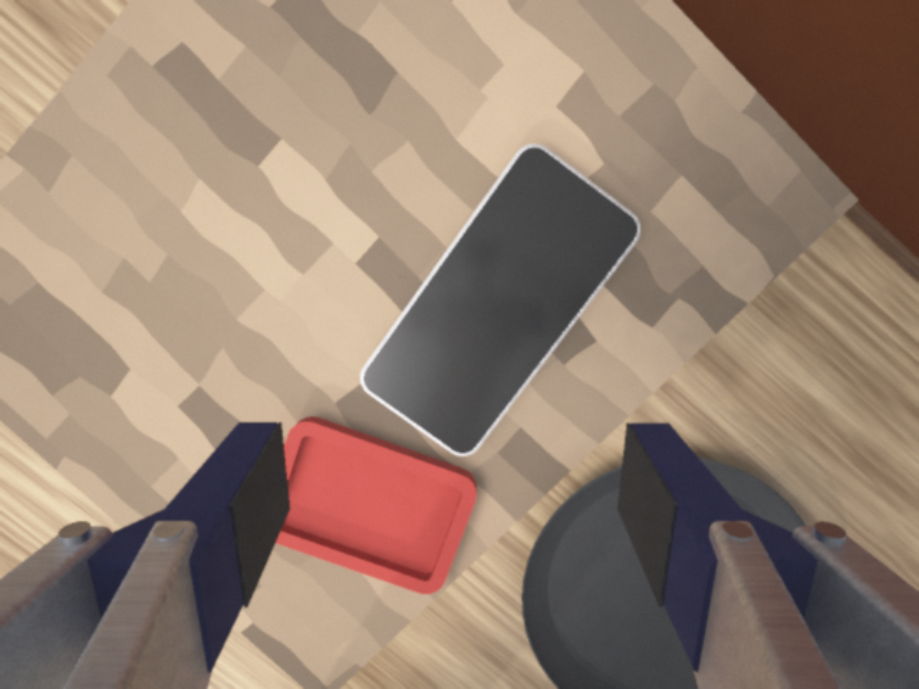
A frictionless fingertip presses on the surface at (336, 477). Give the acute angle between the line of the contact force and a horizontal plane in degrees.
approximately 90 degrees
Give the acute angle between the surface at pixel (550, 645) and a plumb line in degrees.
approximately 59 degrees
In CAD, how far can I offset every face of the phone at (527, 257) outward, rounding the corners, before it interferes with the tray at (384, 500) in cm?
approximately 0.8 cm
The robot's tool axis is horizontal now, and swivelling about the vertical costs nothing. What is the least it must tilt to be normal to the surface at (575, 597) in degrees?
approximately 90 degrees
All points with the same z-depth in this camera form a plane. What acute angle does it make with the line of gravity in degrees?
approximately 81 degrees
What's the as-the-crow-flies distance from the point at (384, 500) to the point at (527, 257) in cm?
approximately 15.8 cm
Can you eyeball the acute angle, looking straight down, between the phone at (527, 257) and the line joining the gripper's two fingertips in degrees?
approximately 54 degrees
